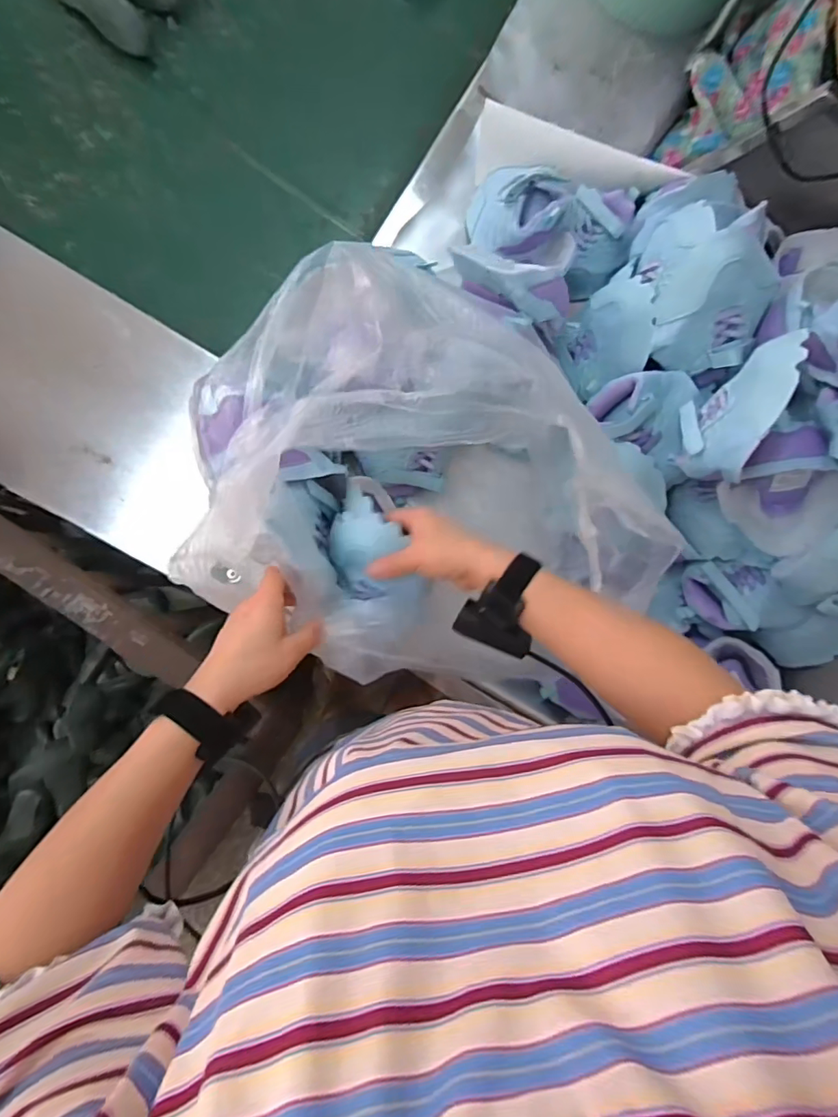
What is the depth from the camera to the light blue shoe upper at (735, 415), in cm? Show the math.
Edge pixels: (795, 329), (698, 478)
True size across the line of sight ≈ 16.0 cm
Apparent size = sqrt((795 - 698)^2 + (478 - 329)^2) = 178 px
Focal length ≈ 510 px
Distance from the camera = focal length * true size / apparent size = 510 * 16.0 / 178 = 45.8 cm
